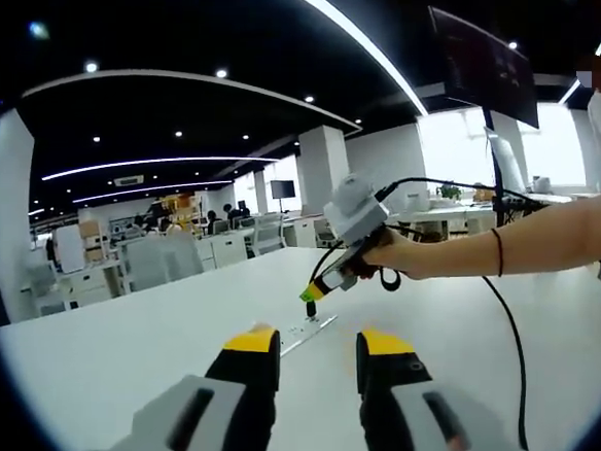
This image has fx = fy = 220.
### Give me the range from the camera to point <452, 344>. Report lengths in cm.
19.6cm

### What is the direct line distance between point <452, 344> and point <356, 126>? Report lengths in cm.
507.2cm

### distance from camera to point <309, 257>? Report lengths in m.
0.820m

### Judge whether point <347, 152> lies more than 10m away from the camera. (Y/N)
N

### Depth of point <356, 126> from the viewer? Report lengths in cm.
451.0cm

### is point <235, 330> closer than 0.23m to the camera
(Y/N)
N

